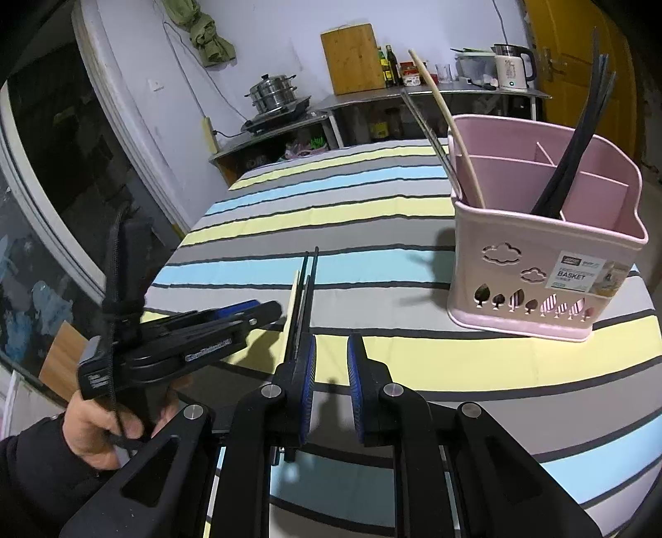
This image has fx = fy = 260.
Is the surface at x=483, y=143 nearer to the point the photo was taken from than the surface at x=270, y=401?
Nope.

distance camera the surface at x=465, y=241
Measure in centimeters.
13.7 cm.

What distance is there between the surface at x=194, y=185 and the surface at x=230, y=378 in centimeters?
132.8 cm.

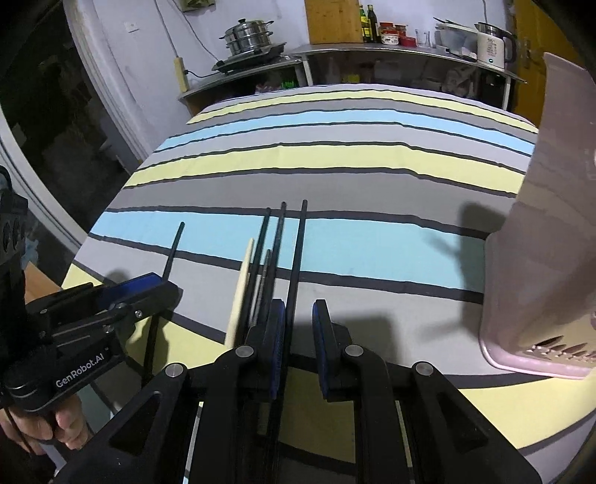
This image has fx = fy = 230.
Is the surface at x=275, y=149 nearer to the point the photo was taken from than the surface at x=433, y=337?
Nope.

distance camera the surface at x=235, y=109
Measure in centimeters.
38.1 cm.

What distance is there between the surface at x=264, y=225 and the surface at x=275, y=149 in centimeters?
11.5 cm.

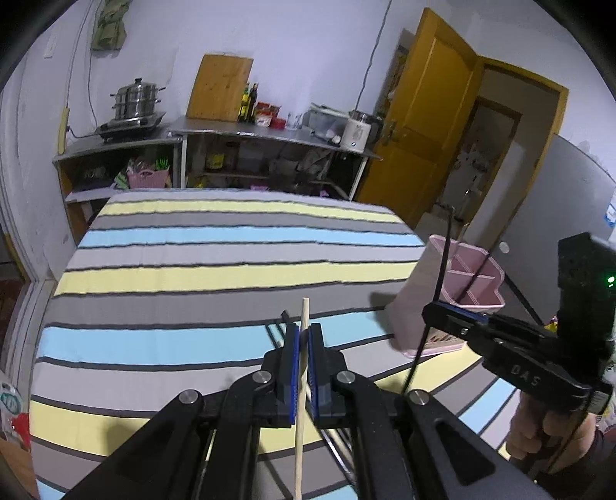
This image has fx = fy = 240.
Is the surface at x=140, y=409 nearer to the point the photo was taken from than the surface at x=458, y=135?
Yep.

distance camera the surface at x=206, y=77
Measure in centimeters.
95.8 cm.

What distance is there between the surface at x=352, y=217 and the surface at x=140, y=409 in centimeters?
56.0 cm.

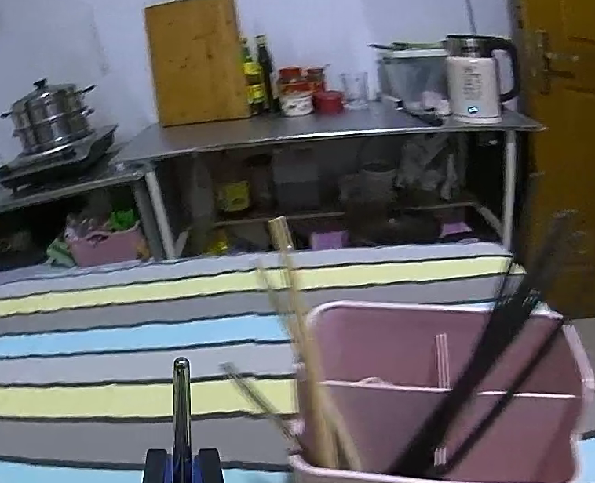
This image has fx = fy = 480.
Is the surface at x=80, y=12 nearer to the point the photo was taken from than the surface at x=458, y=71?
Nope.

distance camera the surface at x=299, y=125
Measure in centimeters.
134.8 cm.

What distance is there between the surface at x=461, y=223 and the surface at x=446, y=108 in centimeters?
42.0 cm.

